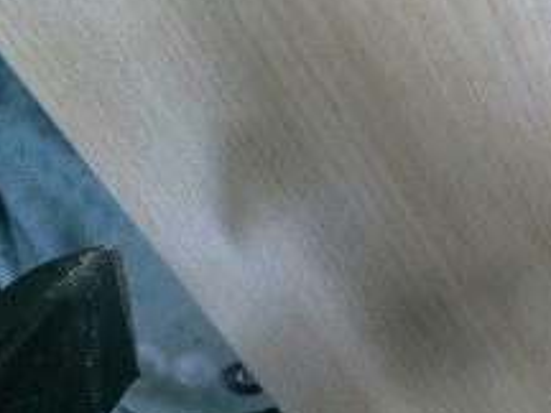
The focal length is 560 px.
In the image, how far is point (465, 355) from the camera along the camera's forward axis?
113 millimetres

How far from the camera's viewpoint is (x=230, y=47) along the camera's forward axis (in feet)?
0.35

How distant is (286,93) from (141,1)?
3.0cm

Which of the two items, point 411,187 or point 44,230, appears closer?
point 411,187

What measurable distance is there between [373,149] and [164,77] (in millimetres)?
41

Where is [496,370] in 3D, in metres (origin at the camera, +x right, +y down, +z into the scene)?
(0.048, 0.036, 0.112)

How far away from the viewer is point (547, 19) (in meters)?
0.09

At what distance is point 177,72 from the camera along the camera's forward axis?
11.0 cm

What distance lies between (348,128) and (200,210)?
0.114 ft

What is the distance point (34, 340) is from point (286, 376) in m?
0.07

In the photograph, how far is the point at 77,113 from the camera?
4.60 inches

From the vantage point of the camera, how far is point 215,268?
0.395ft

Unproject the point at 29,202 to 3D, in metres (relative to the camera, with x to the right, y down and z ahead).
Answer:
(-0.070, -0.001, 0.176)

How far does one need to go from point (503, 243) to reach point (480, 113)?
0.03 m

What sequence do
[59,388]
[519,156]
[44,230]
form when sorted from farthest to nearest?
1. [44,230]
2. [519,156]
3. [59,388]

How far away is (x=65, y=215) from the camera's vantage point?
17.3 centimetres

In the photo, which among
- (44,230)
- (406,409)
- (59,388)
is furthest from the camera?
(44,230)

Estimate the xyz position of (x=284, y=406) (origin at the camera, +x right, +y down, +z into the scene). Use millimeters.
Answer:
(2, 46, 127)

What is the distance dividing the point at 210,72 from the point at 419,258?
5.4cm

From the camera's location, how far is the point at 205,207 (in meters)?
0.12

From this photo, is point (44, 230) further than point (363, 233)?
Yes

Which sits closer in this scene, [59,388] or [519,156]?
[59,388]

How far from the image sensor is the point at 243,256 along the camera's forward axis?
11.8 centimetres
